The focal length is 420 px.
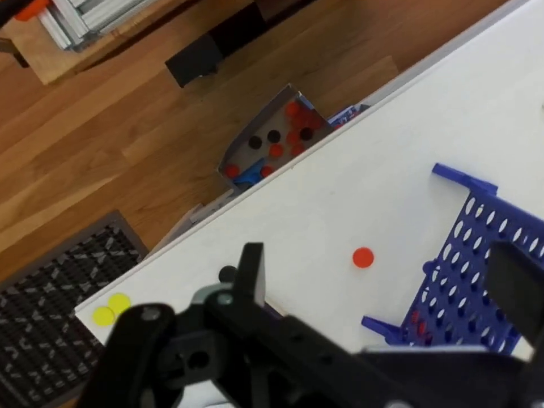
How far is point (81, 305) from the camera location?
2.277 ft

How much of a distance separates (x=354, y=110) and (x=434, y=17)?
390mm

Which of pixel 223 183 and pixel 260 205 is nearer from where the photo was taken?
pixel 260 205

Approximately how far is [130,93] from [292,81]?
1.520 ft

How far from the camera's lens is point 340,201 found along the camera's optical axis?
23.79 inches

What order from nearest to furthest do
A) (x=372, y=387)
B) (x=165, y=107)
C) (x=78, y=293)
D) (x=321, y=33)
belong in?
(x=372, y=387), (x=321, y=33), (x=165, y=107), (x=78, y=293)

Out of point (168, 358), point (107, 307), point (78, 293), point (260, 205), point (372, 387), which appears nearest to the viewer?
point (372, 387)

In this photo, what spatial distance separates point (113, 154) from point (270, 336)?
1285 mm

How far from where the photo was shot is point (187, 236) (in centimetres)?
63.6

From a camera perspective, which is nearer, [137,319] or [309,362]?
[309,362]

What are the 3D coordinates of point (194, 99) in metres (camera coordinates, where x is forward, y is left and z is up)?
(1.203, 0.219, 0.297)

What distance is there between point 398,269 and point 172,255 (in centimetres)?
34.6

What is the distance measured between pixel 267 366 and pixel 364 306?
591 millimetres

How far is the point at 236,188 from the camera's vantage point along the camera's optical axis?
1.027m

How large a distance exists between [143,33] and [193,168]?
0.752 metres

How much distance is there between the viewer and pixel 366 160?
586 millimetres

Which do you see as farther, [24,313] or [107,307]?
[24,313]

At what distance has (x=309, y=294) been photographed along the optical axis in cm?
64.8

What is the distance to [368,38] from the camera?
3.658 feet

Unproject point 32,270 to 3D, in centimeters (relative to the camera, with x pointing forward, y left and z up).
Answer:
(142.2, 78.1, -21.9)

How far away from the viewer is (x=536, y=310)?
12.2 centimetres

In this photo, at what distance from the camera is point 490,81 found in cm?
54.5

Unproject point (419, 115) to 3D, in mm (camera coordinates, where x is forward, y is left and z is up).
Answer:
(563, -204, 122)
